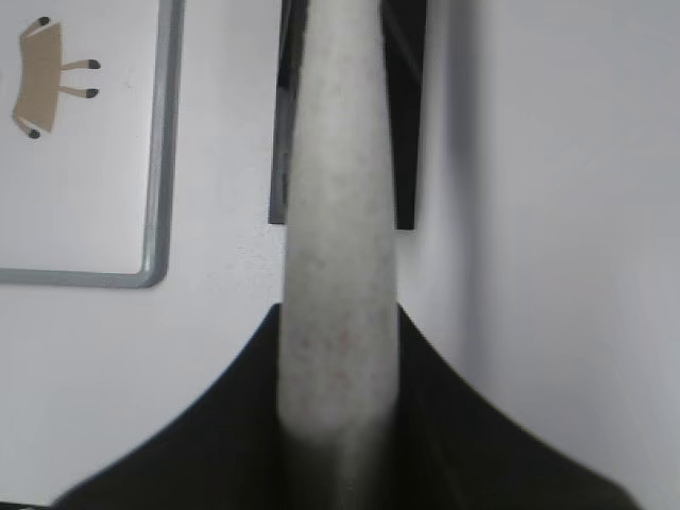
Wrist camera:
Operator: Out of point <593, 463> and point <251, 400>, which is closer in?
Robot: point <251, 400>
Operator: Out of point <199, 455> and point <427, 192>, which is closer in?
Robot: point <199, 455>
Operator: Out of point <499, 194> and point <351, 247>, which is closer in?
Robot: point <351, 247>
Operator: Estimate the camera's range to point <20, 361>. Answer in metres.
Robot: 0.291 meters
Operator: How far apart are point <593, 463> and point <20, 361> in real space, point to point (metres)?
Robot: 0.311 meters
